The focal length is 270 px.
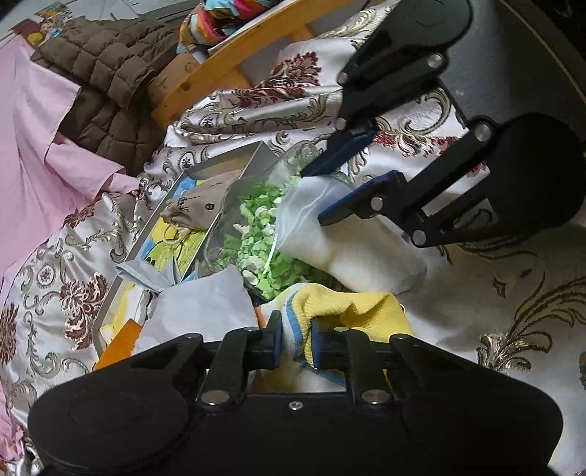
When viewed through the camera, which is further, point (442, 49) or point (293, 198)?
point (293, 198)

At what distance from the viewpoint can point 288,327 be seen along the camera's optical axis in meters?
0.14

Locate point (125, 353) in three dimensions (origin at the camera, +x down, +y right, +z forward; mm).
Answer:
(105, -179, 231)

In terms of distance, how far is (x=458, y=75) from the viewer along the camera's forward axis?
81mm

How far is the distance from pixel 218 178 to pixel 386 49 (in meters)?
0.30

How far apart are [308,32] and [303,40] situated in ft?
0.07

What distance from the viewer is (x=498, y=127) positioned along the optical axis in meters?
0.08

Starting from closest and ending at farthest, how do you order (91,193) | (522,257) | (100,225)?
(522,257), (100,225), (91,193)

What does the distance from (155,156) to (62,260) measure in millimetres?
344

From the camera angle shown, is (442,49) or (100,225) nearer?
(442,49)

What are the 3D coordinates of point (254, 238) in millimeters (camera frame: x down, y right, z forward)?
(-12, -34, 222)

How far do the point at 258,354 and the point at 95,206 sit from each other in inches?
27.06

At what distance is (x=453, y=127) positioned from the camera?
0.701 feet

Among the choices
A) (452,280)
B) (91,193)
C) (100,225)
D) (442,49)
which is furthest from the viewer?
(91,193)

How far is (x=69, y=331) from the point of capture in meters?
0.38

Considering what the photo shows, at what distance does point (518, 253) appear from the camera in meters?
0.11

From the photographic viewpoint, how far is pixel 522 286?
0.359 feet

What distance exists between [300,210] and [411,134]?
0.17 meters

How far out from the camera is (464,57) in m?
0.08

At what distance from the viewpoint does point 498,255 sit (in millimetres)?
123

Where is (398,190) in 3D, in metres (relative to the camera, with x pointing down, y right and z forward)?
(-0.028, 0.047, 0.117)

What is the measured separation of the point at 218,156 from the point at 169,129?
28.1cm

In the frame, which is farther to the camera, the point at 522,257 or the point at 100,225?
the point at 100,225
